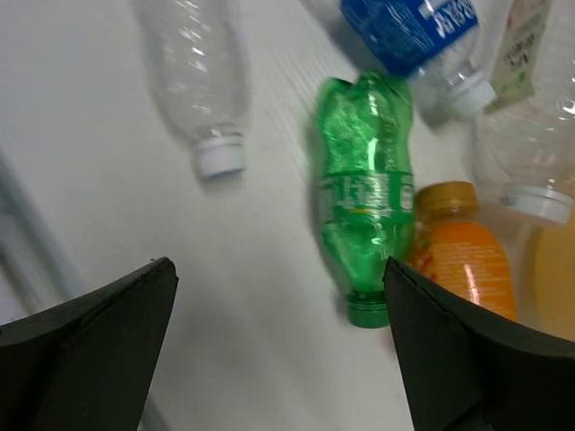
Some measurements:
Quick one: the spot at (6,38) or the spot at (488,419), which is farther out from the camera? The spot at (6,38).
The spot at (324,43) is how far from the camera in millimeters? 283mm.
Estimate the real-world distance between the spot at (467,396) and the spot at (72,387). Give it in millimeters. 82mm.
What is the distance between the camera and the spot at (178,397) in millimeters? 280mm.
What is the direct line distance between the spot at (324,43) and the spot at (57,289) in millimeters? 263mm.
